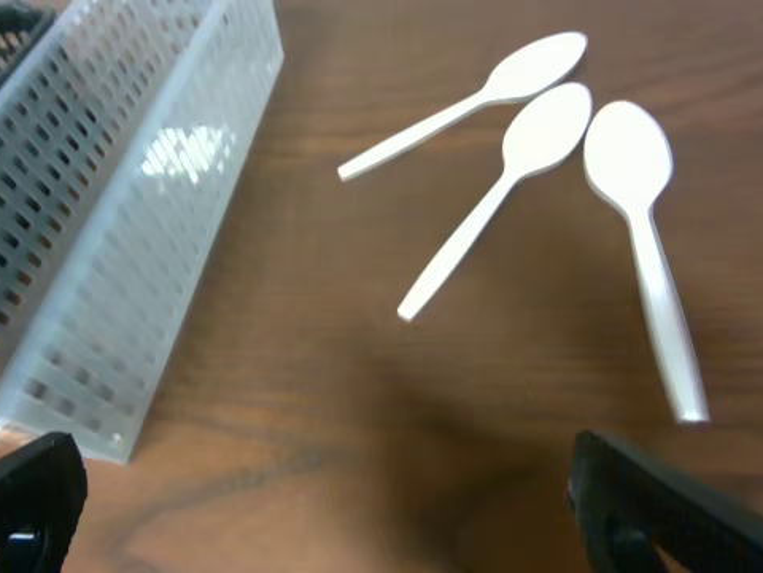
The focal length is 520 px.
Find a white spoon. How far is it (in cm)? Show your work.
Location: (534, 69)
Opposite edges: (343, 177), (585, 38)
Size in the image = √((585 - 343)² + (177 - 38)²) = 279 px
True size ≈ 17.9 cm
Depth = focal length × true size / size in the image = 520 × 17.9 / 279 = 33.4 cm
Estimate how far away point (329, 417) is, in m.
0.234
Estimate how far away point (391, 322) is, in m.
0.253
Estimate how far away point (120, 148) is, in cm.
37.6
